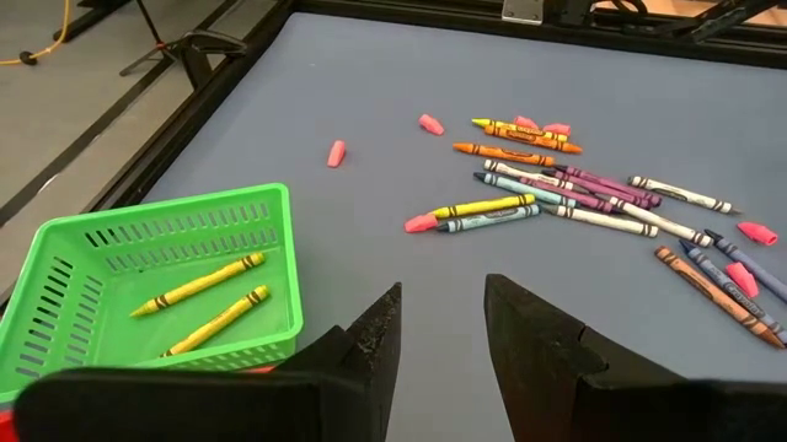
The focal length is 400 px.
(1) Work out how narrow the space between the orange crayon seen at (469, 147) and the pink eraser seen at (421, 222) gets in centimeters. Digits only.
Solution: 8.9
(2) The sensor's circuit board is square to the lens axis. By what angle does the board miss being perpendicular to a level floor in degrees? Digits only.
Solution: 52
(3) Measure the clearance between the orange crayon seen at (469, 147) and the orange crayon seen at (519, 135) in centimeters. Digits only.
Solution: 1.9
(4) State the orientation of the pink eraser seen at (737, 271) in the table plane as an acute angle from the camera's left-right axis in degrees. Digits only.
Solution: 67
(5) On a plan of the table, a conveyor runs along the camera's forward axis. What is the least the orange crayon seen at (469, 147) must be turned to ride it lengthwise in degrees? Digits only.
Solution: 76
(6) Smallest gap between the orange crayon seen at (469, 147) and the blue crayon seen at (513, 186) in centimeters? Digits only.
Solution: 2.7
